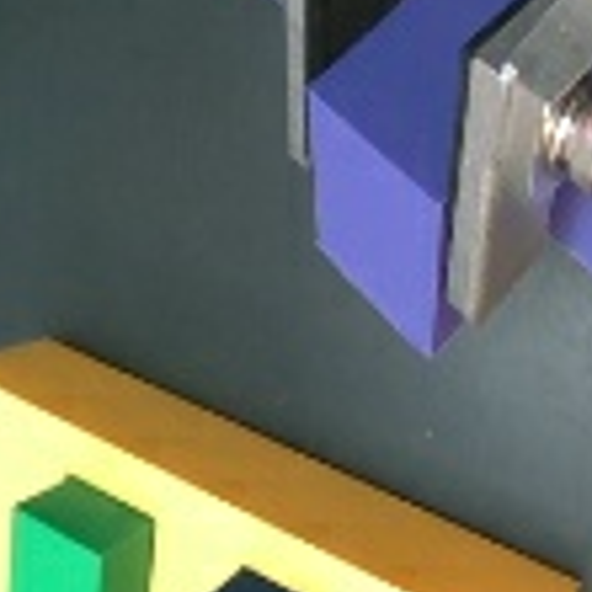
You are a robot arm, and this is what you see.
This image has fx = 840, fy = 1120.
camera-nearest of the spot at pixel column 253, row 13 and the spot at pixel column 509, row 562: spot at pixel column 509, row 562
sensor-to-spot at pixel column 226, row 424 distance (cm): 32.2
the spot at pixel column 477, row 386 distance from viewpoint (cm): 28.0
